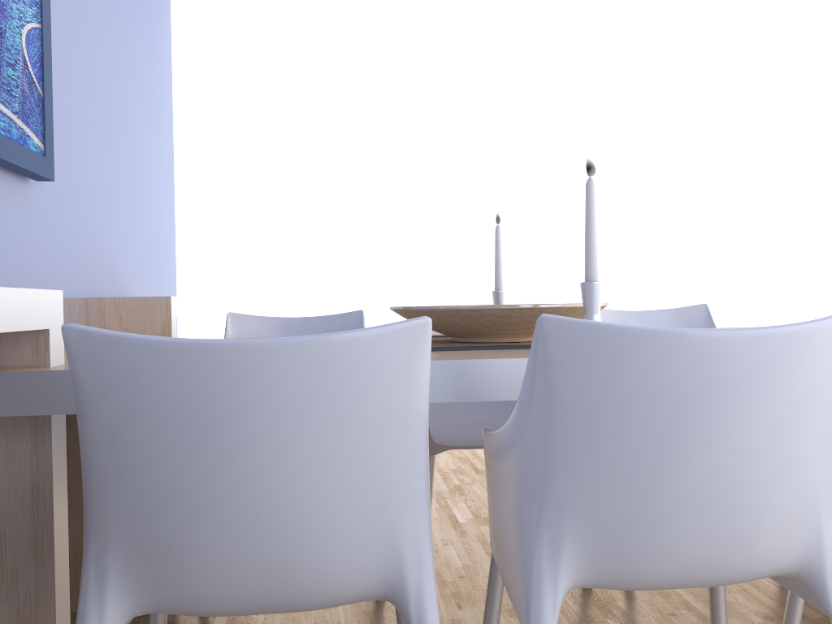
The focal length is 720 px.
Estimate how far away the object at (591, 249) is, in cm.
129.4
